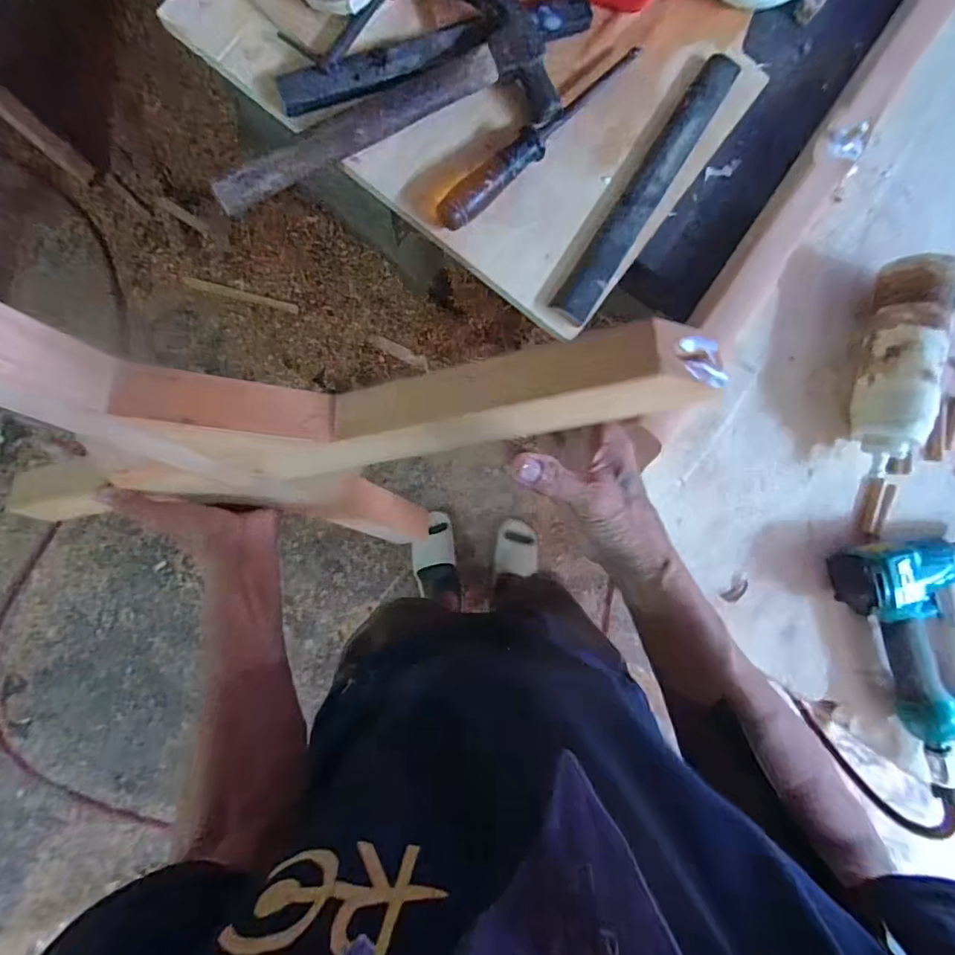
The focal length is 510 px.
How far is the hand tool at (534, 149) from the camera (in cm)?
48.3
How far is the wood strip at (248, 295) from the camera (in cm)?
129.4
